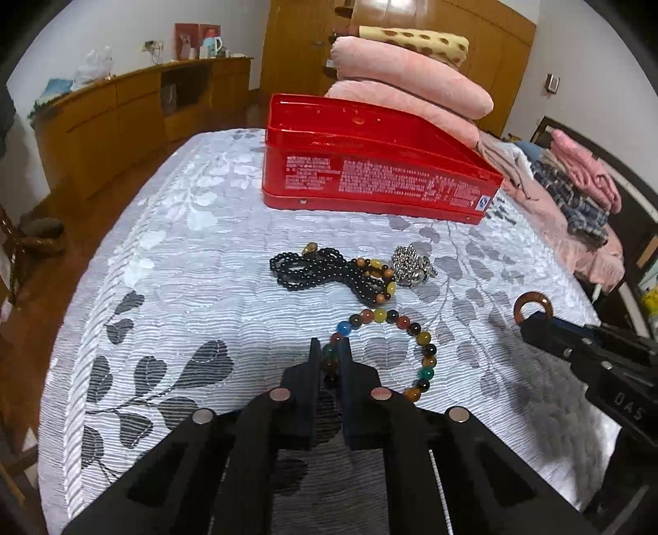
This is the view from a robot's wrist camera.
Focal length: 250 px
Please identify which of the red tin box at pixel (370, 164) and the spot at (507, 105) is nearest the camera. red tin box at pixel (370, 164)
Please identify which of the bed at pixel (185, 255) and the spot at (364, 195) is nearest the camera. bed at pixel (185, 255)
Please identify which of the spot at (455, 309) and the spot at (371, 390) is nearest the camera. spot at (371, 390)
